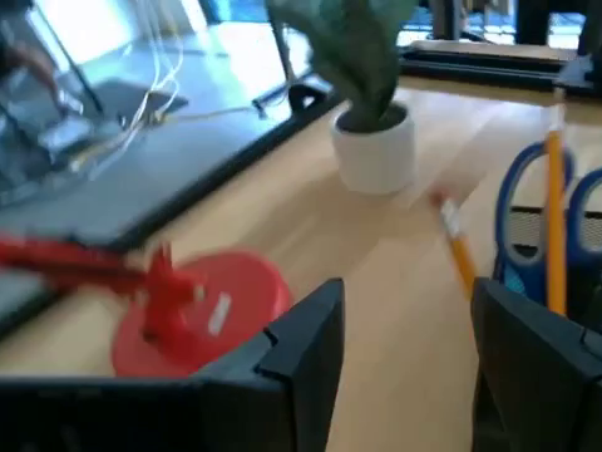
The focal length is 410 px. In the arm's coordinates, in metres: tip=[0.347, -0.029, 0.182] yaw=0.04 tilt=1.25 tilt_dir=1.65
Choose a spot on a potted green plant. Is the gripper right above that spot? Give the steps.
Potted green plant: at (371, 138)
Where the gripper would land: below the image
Gap right in the image ~ -0.012 m
Gap up in the image ~ 0.315 m
Image right, in the arm's axes = (cos(yaw), sin(yaw)) = (cos(0.04), sin(0.04)) = (0.999, 0.040)
Image up, in the arm's axes = (-sin(yaw), cos(yaw)) = (-0.040, 0.999)
Move = gap right * image right + gap up * image up = -0.012 * (0.999, 0.040) + 0.315 * (-0.040, 0.999) = (-0.025, 0.314) m
New position = tip + move = (0.347, -0.029) + (-0.025, 0.314) = (0.322, 0.285) m
Distance to move = sqrt((-0.025)**2 + 0.314**2) = 0.315 m
Lined up (within 0.02 m)? 0.315 >= 0.02, so no
